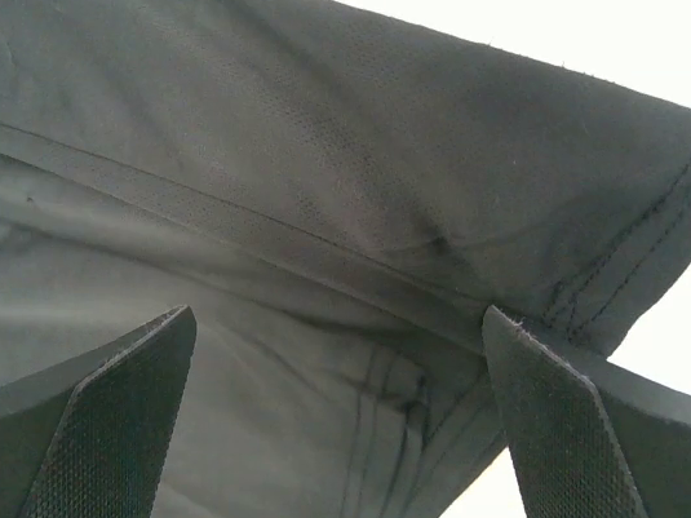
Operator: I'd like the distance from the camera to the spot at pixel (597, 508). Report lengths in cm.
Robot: Maybe 8.3cm.
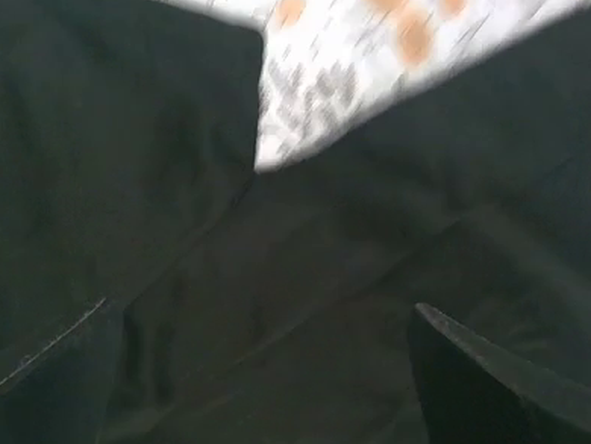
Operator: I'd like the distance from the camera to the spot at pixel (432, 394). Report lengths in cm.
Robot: Maybe 12.8cm.
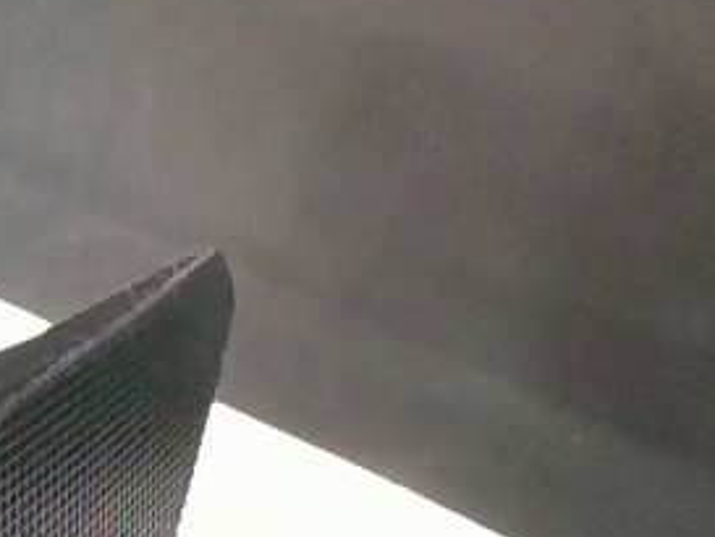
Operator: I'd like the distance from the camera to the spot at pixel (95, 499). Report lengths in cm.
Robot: Maybe 11.3cm.
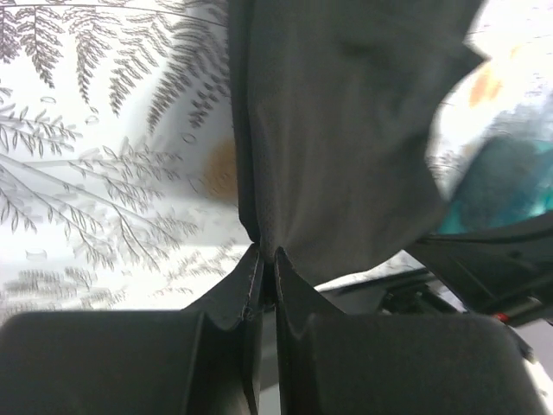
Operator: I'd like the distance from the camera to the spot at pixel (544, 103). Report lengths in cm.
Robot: Maybe 47.7cm.
